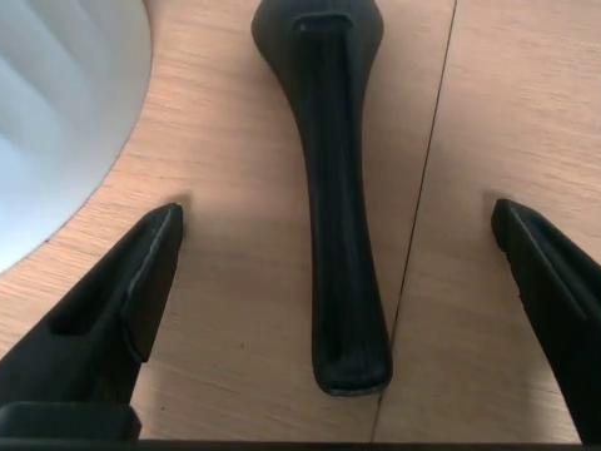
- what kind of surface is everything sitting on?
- it's a light brown wood-grain surface with a thin dark seam running across it.
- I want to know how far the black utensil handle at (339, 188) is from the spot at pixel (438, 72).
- about 64 mm
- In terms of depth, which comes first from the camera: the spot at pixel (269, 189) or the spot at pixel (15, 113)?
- the spot at pixel (15, 113)
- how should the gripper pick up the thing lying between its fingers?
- close the fingers gently from both sides around the narrow middle part, then lift it straight up.
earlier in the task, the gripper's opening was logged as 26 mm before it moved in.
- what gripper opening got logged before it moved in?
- 26 mm
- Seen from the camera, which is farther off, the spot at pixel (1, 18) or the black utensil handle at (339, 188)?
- the black utensil handle at (339, 188)
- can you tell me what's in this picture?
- a long black object that's wider at one end lies between two dark gripper fingers on a wood-grain surface, with part of a round white ridged item at the upper left.
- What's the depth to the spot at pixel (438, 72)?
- about 151 mm
